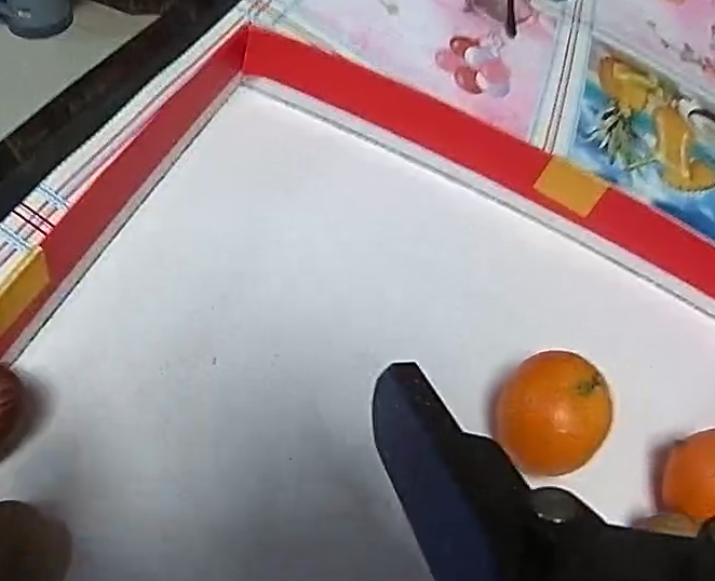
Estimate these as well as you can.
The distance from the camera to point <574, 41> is 354 mm.
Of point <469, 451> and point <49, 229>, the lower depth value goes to point <469, 451>.
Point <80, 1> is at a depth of 1423 mm.
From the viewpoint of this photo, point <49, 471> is 153 mm away.
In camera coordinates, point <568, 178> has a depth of 236 mm.
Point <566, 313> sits 230 mm from the camera.
